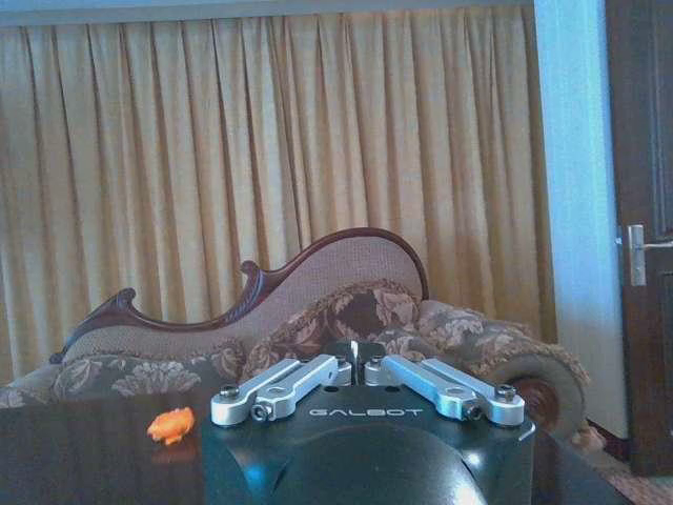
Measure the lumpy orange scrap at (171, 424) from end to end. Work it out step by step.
True size: about 4.2 cm
Endpoints: (160, 413), (183, 436)
Size in the image = sqrt((183 - 160)^2 + (436 - 413)^2) = 33 px
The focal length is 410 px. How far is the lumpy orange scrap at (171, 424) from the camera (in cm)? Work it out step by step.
Depth = focal length * true size / size in the image = 410 * 4.2 / 33 = 52.2 cm
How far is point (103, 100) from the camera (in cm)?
230.1
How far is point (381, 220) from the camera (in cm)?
246.5
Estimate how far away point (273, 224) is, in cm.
235.4
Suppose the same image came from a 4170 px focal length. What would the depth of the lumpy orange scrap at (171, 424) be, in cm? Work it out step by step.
Depth = focal length * true size / size in the image = 4170 * 4.2 / 33 = 530.7 cm
